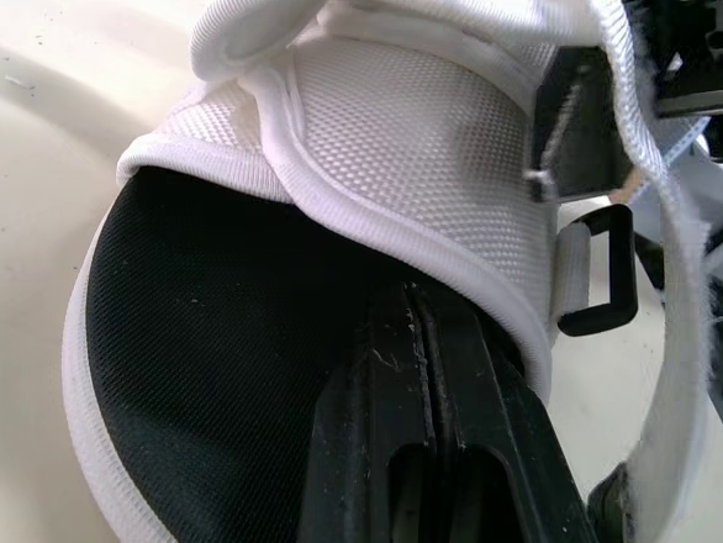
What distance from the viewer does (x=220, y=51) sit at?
9.7 centimetres

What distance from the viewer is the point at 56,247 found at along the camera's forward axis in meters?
0.10

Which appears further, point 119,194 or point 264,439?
point 119,194

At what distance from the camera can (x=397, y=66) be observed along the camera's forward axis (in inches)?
4.19

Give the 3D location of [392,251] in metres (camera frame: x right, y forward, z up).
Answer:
(0.005, 0.081, 0.003)

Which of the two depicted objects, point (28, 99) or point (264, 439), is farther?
point (28, 99)

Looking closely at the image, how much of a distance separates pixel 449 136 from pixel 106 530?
8.7cm

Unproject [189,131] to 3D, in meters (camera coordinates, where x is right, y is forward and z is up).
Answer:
(-0.035, 0.100, 0.029)

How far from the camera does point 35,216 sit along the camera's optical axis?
0.10 meters

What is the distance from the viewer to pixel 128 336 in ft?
0.29

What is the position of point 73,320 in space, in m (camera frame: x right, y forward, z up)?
(-0.053, 0.090, -0.009)

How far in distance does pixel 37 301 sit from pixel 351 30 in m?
0.09

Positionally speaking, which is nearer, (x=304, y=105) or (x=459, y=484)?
(x=459, y=484)

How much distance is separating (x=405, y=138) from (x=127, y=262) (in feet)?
0.20

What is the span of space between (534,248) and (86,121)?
0.402 ft

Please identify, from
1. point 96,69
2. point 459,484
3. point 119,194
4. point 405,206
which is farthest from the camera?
point 96,69

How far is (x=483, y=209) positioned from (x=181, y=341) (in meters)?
0.06

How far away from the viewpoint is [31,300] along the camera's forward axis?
91 mm

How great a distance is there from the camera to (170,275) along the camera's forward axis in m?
0.10

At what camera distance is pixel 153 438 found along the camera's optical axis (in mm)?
79

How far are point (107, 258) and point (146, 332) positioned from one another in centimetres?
2.0

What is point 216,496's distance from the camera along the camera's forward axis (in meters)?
0.08

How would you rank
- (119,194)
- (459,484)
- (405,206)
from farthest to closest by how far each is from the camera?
(119,194) > (405,206) > (459,484)
